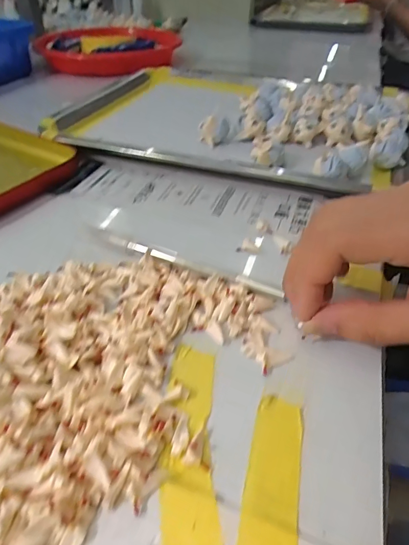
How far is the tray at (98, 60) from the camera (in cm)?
63.7
